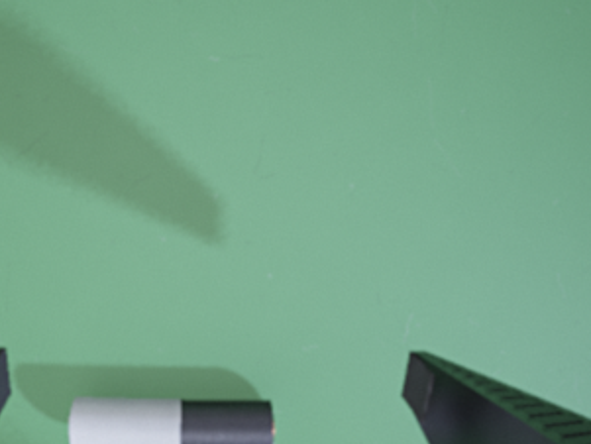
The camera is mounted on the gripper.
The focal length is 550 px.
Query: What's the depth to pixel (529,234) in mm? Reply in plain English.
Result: From the viewpoint of this photo, pixel (529,234) is 203 mm away.
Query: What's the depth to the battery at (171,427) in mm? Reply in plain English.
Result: From the viewpoint of this photo, the battery at (171,427) is 171 mm away.
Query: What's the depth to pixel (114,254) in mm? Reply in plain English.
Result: From the viewpoint of this photo, pixel (114,254) is 177 mm away.
